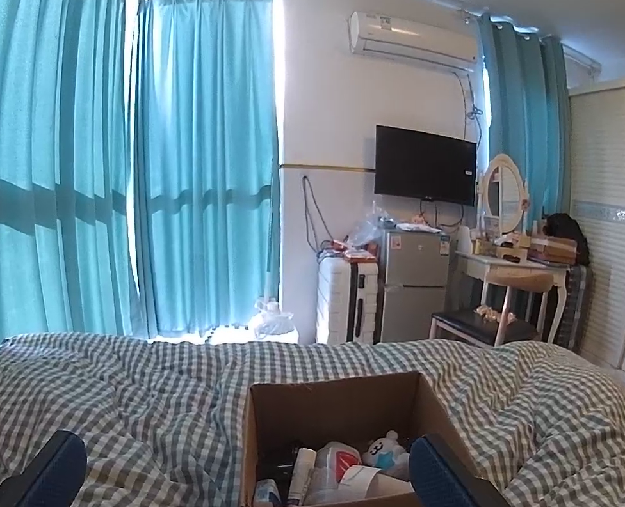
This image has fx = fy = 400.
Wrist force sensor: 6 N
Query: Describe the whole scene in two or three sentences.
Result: This is a bedroom seen from over a bed with a checked cover, where an open carton holds assorted small items. Along the far wall are a white suitcase, a small grey fridge, a wall-mounted screen and a dressing table with an oval mirror. Long teal curtains hang over the windows, and an air conditioner is fixed high on the wall.
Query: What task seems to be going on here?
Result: The gripper seems to be putting items into or taking them out of an open box on the bed.
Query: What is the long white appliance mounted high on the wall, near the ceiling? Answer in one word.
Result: Conditioner
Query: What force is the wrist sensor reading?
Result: The wrist force sensor reads 6 N.
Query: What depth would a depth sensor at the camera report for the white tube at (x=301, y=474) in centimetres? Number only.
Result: 35
